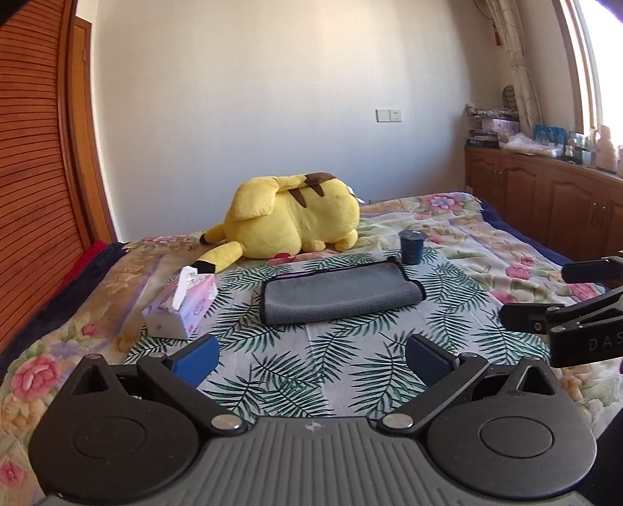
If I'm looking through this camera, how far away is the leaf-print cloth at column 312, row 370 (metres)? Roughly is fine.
0.38 metres.

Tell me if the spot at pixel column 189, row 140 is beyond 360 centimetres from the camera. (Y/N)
N.

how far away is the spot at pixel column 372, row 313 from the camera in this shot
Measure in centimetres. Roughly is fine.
Estimated at 49 centimetres.

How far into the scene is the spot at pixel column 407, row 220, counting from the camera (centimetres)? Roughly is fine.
It's 97 centimetres away.

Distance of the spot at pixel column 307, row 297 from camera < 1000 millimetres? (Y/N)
Y.

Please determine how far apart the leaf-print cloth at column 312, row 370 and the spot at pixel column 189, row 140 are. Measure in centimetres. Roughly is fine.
That's roughly 167 centimetres.

